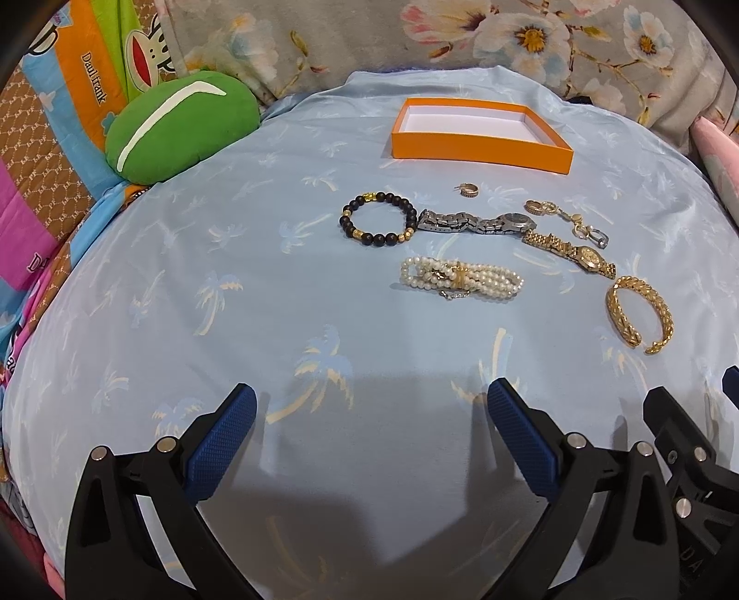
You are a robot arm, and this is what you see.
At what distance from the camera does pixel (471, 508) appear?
roughly 8.5 cm
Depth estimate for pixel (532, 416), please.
roughly 7.8 cm
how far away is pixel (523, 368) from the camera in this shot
roughly 12.1 cm
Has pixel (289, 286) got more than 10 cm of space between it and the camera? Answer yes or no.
yes
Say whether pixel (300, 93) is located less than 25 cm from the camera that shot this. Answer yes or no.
no
